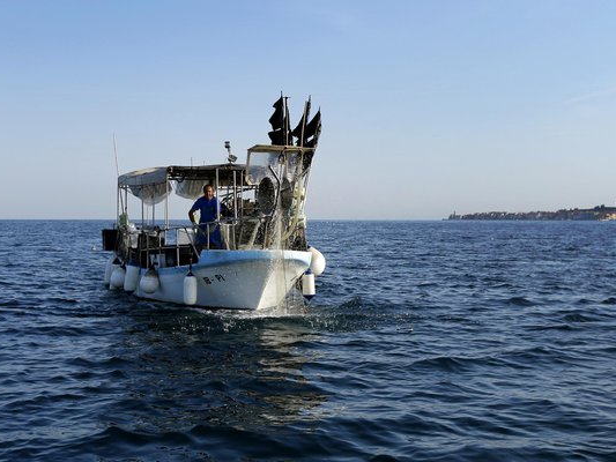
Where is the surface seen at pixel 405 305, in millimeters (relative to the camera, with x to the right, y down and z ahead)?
(3049, 2342, 20084)

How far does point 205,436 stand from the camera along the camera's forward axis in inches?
335

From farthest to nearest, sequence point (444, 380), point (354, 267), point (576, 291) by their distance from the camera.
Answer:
point (354, 267), point (576, 291), point (444, 380)

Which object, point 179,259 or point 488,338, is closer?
point 488,338

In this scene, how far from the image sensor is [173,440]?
8.36 metres

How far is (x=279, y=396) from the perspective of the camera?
1038 cm

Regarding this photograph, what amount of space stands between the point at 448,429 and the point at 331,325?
7853 millimetres

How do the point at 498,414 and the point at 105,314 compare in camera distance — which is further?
the point at 105,314

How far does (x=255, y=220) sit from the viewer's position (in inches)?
638

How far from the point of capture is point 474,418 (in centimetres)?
901

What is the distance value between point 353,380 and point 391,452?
3.35 m

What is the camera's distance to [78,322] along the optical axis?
1712 centimetres

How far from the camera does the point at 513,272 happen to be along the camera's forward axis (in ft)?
106

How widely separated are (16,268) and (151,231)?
17104 millimetres

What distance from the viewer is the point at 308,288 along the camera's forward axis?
18.2 metres

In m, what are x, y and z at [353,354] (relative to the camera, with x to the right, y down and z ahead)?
(0.92, 2.51, 13.09)

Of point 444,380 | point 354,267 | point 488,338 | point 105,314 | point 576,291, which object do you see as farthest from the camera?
point 354,267

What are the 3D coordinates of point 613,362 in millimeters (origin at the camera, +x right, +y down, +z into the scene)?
(5937, 2554, 12294)

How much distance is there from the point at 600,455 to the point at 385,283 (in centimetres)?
1899

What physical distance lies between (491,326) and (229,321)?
6713mm

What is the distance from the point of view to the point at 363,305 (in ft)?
65.2

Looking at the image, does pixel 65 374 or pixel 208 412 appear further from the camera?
pixel 65 374

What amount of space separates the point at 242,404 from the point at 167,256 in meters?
10.2
